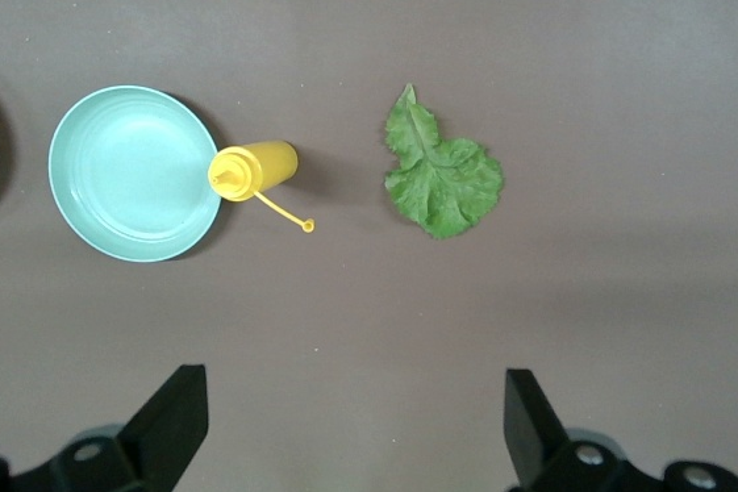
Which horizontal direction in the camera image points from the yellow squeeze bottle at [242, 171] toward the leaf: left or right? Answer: right
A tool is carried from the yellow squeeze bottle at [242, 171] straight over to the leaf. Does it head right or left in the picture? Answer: right
